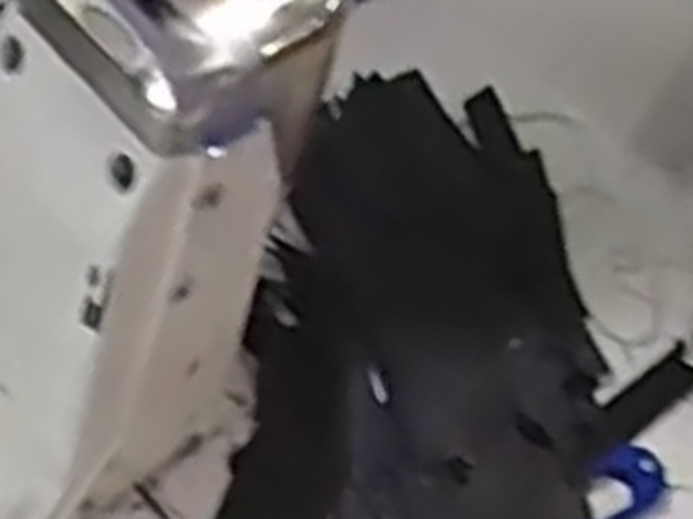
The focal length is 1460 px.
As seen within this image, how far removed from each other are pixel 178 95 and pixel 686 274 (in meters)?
0.275

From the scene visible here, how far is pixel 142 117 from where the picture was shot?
292 millimetres

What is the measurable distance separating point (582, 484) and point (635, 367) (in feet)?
0.173

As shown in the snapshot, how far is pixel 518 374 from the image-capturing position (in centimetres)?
45.3

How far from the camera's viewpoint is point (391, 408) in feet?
1.451

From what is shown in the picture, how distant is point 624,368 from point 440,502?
0.092m

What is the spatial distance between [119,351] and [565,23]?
0.302m

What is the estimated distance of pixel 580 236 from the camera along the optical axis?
0.514 m

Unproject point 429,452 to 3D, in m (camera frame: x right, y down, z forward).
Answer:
(0.025, 0.057, 0.433)

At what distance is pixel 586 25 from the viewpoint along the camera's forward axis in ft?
1.902

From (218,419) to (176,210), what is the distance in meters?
0.123

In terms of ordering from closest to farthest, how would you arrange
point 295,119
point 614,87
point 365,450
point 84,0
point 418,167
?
point 84,0, point 295,119, point 365,450, point 418,167, point 614,87

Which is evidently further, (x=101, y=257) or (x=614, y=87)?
(x=614, y=87)

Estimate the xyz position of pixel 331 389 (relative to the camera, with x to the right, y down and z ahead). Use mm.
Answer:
(-5, 40, 442)

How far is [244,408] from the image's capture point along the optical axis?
0.425m

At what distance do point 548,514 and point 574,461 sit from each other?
0.023 m

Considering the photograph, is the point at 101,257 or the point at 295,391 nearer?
the point at 101,257

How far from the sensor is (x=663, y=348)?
495 millimetres

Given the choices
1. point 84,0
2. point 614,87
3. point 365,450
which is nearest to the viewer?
point 84,0

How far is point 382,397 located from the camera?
17.45 inches

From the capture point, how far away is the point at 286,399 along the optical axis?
0.442 m

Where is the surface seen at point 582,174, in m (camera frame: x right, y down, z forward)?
(0.085, -0.030, 0.531)

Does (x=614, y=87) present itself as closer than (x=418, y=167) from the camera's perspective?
No
